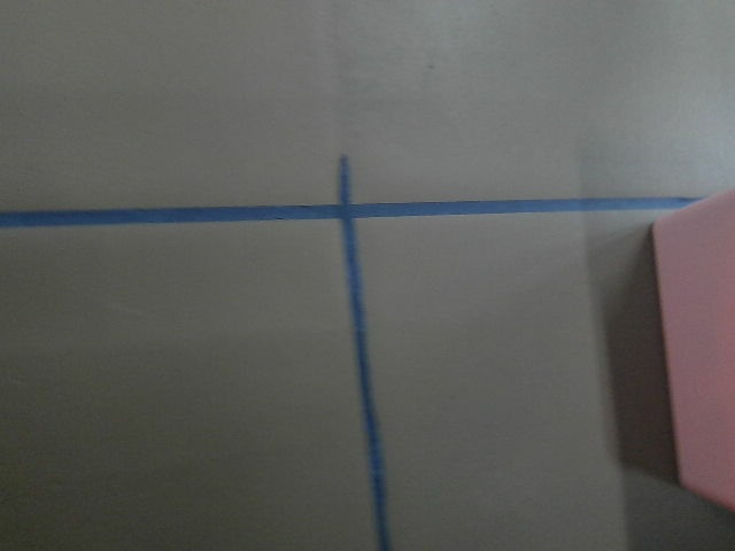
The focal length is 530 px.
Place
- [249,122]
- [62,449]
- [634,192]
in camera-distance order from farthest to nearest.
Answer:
[634,192], [249,122], [62,449]

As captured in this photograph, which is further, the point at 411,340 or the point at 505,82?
the point at 505,82

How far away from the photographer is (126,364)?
1.083 ft

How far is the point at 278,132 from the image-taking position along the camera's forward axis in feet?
1.218

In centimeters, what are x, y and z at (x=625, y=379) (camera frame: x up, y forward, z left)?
(-7.9, 41.9, -20.2)

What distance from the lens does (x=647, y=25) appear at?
466 millimetres

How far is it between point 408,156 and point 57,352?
26.5 centimetres

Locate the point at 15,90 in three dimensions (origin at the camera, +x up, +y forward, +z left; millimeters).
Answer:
(118, 331, 220)

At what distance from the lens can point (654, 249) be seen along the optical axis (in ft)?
1.442

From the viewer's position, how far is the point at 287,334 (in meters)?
0.357

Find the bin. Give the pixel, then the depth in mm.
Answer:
(701, 357), 387 mm

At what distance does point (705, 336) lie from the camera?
15.06 inches

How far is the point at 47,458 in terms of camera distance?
12.33 inches

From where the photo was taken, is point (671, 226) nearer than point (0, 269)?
No

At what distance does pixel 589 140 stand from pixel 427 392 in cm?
24.5

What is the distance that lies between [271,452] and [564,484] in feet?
0.714

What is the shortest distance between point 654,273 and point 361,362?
256 mm

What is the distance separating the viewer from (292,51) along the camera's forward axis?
380mm
